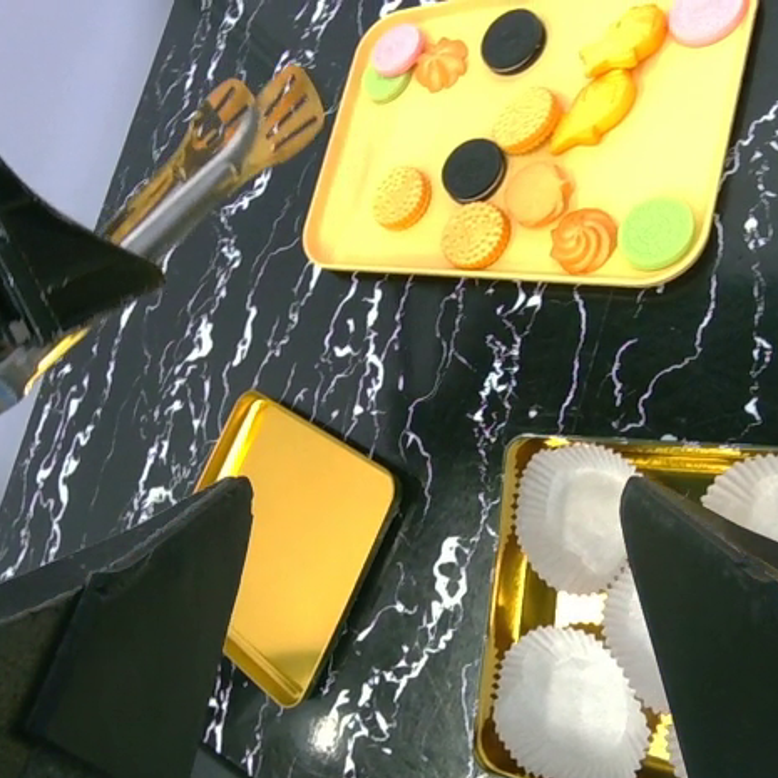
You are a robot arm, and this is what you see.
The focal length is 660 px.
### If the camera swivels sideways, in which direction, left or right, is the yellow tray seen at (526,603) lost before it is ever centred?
left

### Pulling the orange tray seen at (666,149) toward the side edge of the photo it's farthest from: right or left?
left

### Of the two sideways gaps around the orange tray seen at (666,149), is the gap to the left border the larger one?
yes

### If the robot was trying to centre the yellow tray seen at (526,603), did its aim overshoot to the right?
no

